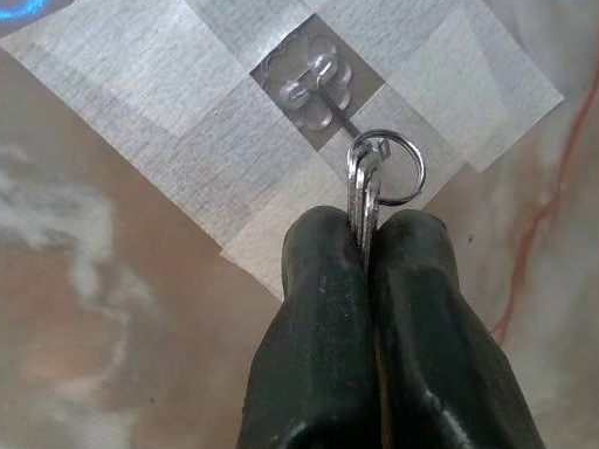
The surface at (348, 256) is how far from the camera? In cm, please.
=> Roughly 8.7 cm.
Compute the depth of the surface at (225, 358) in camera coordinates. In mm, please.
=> Roughly 136 mm.
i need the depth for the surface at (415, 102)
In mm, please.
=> Roughly 127 mm.
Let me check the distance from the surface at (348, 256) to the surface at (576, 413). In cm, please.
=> Roughly 15.3 cm.
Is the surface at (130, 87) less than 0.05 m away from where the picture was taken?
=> No.
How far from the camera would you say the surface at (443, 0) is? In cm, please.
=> Roughly 12.1 cm.
